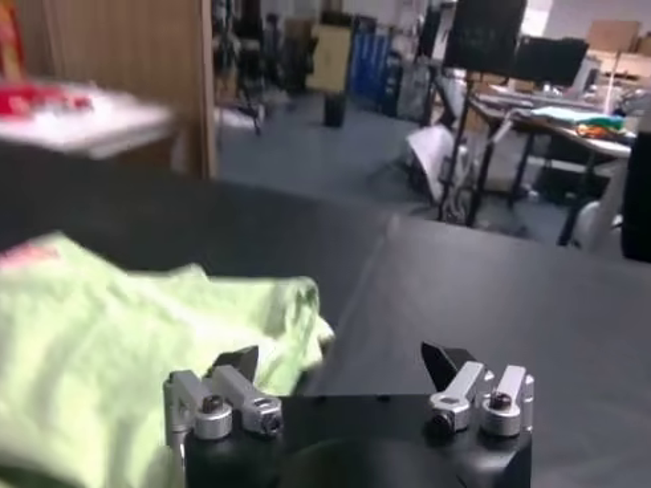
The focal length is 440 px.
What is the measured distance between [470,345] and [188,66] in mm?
1425

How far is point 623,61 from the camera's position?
559.4 cm

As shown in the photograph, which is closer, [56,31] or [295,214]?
[295,214]

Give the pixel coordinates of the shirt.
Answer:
[66,338]

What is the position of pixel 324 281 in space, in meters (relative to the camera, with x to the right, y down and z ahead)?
(-0.001, 0.034, 0.399)

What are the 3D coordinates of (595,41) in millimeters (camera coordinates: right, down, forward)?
(3531, -2635, 5719)

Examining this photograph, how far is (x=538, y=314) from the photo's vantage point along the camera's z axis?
0.412 m

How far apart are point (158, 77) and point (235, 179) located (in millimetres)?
1217

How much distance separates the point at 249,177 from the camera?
2.747m

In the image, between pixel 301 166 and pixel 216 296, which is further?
pixel 301 166

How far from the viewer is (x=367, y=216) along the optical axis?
536mm

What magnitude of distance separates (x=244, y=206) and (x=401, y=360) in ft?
0.876

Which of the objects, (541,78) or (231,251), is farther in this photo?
(541,78)

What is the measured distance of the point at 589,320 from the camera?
0.419 m

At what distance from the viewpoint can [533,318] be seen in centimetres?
40.4

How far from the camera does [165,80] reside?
1.443 m

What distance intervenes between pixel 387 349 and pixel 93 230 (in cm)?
28.8

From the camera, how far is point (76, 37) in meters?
1.415
